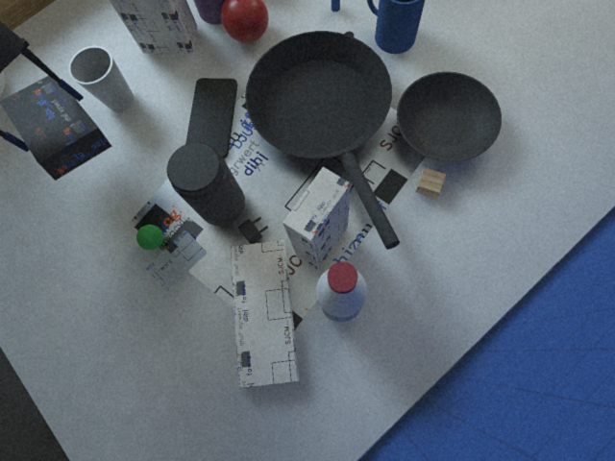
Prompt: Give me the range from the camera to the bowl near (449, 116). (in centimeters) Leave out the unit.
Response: 70.3

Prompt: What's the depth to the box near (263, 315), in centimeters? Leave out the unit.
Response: 61.3

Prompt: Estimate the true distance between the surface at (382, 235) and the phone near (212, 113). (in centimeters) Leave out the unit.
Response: 37.1

